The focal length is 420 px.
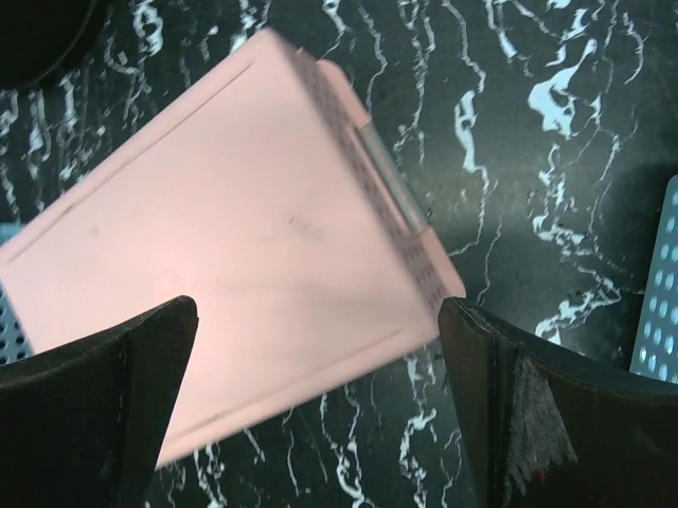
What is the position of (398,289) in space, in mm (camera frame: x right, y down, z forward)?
(30, 16, 211)

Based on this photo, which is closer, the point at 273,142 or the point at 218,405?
the point at 273,142

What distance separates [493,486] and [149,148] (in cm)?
24.5

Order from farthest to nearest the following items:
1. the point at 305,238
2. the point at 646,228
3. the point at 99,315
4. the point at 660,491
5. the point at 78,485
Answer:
the point at 99,315 > the point at 646,228 > the point at 305,238 > the point at 78,485 > the point at 660,491

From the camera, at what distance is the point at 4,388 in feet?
0.216

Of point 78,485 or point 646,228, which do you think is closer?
point 78,485

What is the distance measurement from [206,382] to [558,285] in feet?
0.751

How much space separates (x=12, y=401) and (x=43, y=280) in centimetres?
27.0

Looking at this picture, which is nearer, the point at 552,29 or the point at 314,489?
the point at 552,29

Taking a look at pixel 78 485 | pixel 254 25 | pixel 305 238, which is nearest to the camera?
pixel 78 485

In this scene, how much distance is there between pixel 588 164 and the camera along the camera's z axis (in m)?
0.254

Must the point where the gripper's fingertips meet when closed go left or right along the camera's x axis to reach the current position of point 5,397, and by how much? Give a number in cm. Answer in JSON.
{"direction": "left", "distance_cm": 4.3}

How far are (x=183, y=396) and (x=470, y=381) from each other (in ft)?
0.660

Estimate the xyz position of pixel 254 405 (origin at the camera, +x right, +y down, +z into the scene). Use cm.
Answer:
(-5.0, 8.6, 24.2)

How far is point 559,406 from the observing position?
0.070 m

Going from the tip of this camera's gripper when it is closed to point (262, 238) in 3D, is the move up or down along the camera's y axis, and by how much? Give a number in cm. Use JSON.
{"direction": "up", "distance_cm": 2.8}

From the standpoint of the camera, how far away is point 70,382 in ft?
0.255

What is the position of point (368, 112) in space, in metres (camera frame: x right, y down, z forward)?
(0.020, -0.102, 0.293)

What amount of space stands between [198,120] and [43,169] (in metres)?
0.250

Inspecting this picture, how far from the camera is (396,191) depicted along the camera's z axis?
288 millimetres

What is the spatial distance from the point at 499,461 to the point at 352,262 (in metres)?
0.133

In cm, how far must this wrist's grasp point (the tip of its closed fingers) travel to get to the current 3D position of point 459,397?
5.6

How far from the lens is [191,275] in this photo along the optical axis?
0.814 ft

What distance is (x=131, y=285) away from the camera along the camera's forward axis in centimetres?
26.2

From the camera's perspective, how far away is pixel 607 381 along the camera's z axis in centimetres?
7.0

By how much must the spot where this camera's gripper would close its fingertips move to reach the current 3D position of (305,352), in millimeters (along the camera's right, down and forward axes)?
(-11, 36, 81)

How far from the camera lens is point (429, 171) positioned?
284mm
